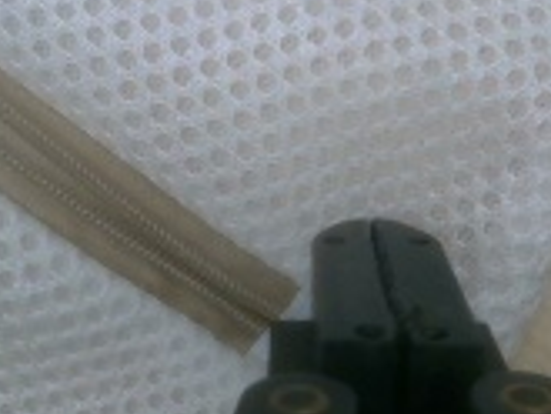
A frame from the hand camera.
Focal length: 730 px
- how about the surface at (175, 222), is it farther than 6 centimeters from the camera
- Yes
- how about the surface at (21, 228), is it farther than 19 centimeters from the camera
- No
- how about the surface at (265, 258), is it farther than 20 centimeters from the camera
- No
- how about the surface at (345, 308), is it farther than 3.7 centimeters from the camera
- Yes
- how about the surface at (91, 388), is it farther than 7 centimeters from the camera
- Yes
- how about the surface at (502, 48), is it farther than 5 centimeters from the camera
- Yes
